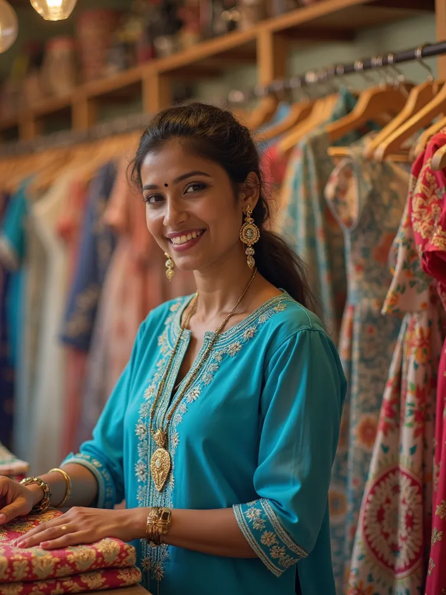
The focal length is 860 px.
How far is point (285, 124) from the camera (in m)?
2.607
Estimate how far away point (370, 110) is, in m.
2.178
